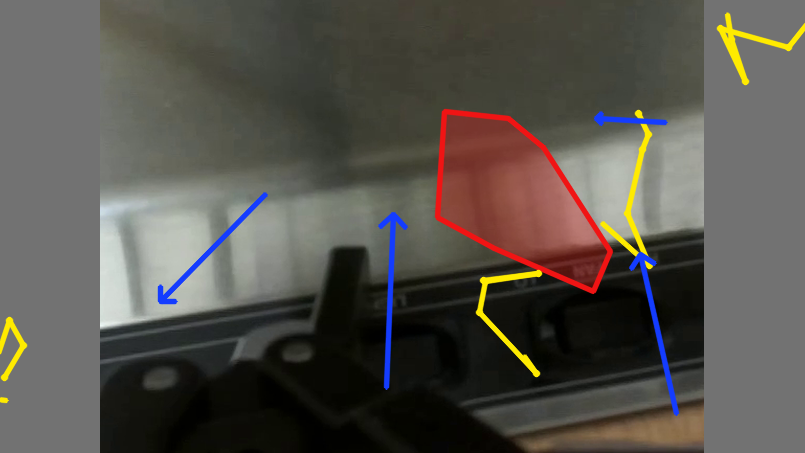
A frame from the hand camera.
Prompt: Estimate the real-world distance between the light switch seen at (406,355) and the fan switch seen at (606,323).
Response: 0.045 m.

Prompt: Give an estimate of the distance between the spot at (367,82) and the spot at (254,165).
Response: 0.036 m.

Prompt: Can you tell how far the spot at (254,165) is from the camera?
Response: 0.167 m.

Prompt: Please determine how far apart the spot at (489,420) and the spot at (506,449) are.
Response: 0.082 m.

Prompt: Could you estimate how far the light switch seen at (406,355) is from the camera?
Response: 0.168 m.

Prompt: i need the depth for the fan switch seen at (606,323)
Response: 0.169 m.

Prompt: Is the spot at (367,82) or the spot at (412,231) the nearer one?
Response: The spot at (367,82).

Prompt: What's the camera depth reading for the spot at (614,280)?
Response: 0.171 m.

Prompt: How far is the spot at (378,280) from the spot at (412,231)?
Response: 0.013 m.

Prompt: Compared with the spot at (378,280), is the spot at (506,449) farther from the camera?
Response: No.

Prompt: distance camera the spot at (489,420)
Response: 0.168 m.

